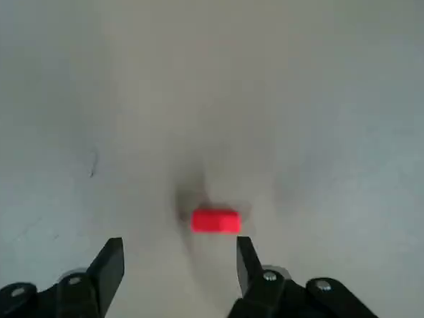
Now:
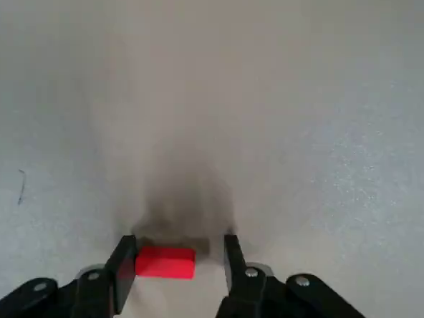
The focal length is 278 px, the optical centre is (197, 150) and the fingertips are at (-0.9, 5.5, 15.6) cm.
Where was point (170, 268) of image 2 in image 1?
[218, 226]
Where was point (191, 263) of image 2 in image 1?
[237, 222]
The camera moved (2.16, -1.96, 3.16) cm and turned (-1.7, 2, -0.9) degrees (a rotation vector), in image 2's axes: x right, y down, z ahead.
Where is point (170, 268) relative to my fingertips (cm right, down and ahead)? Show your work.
In image 1: (218, 226)
Lens distortion: small
Without the rotation = (218, 226) rotated by (1.7, -2, 0.9) degrees = (207, 217)
Disparity in y = 217 - 268 = -51 px
Pixels from centre = 217 - 150 = 67 px
Depth = (focal length · move down - pixels from centre · move ahead) / disparity = (278 · (-1.96) - 67 · 3.16) / (-51) = (-544.88 - 211.72) / (-51) = -756.6 / (-51) = 14.8 cm
Right of the camera = (x - centre x) · depth / focal length = (170 - 197) · 14.8 / 278 = -1.4 cm
Down from the camera = (y - centre y) · depth / focal length = (268 - 150) · 14.8 / 278 = 6.3 cm
Offset = (right, down, depth) - fingertips = (-1.4, 6.3, 14.8) - (-0.9, 5.5, 15.6) = (-0.5, 0.8, -0.8) cm
Would the fingertips close on that exact spot? yes
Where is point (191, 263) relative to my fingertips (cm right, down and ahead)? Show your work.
In image 1: (237, 222)
Lens distortion: small
Without the rotation = (237, 222) rotated by (1.7, -2, 0.9) degrees = (226, 214)
Disparity in y = 214 - 263 = -49 px
Pixels from centre = 214 - 150 = 64 px
Depth = (focal length · move down - pixels from centre · move ahead) / disparity = (278 · (-1.96) - 64 · 3.16) / (-49) = (-544.88 - 202.24) / (-49) = -747.12 / (-49) = 15.2 cm
Right of the camera = (x - centre x) · depth / focal length = (191 - 197) · 15.2 / 278 = -0.3 cm
Down from the camera = (y - centre y) · depth / focal length = (263 - 150) · 15.2 / 278 = 6.2 cm
Offset = (right, down, depth) - fingertips = (-0.3, 6.2, 15.2) - (-0.9, 5.5, 15.6) = (0.6, 0.7, -0.4) cm
Would the fingertips close on that exact spot? yes
